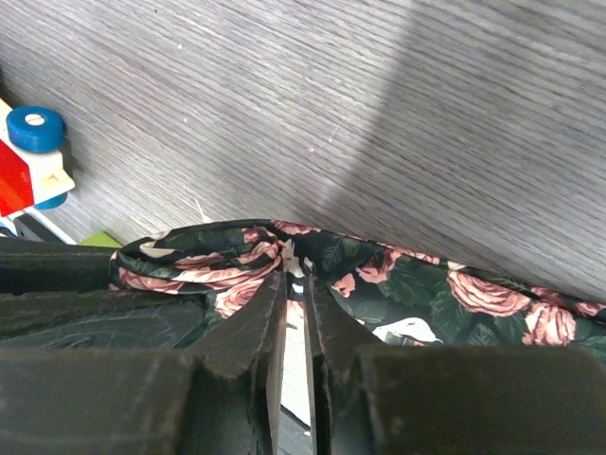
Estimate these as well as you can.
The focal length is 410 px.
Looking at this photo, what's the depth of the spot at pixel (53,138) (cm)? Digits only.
22.7
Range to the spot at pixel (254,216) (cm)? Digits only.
18.3
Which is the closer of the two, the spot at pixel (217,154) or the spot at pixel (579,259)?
spot at pixel (579,259)
